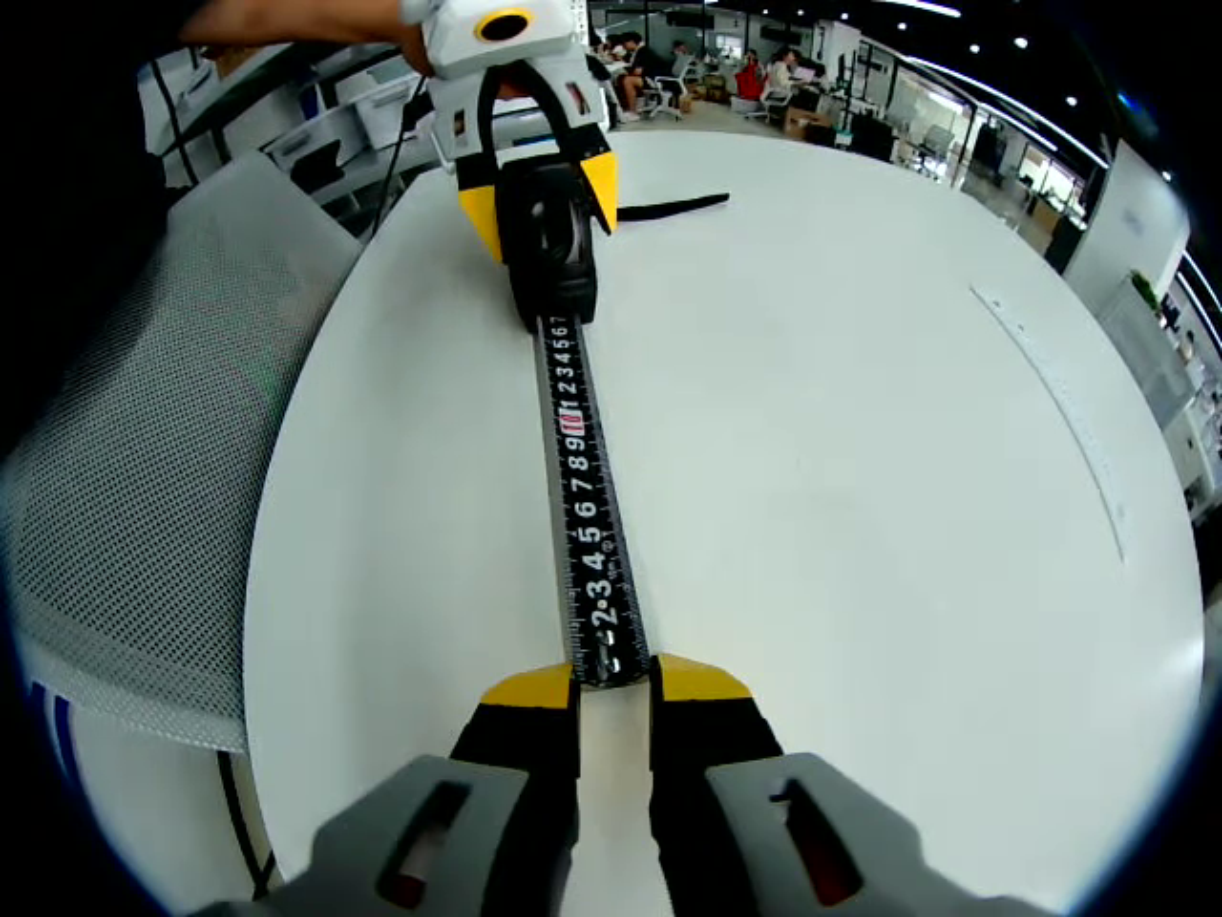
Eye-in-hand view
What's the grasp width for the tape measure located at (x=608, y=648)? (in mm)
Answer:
approx. 22 mm
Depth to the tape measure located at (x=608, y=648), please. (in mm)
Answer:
approx. 118 mm
